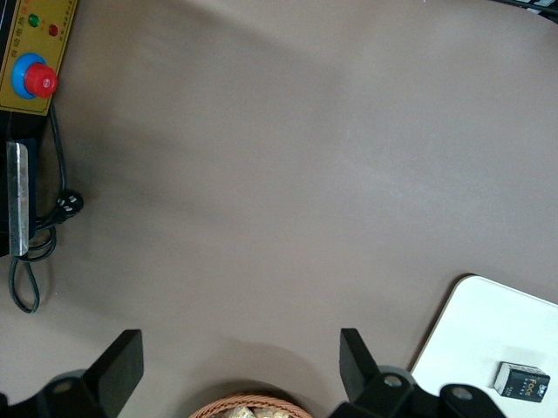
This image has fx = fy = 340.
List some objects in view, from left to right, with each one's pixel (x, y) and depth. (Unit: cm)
- yellow control box: [41, 28]; 42.3 cm
- brown wicker basket: [238, 400]; 53.1 cm
- white tray: [484, 323]; 55.2 cm
- small black box: [528, 383]; 54.8 cm

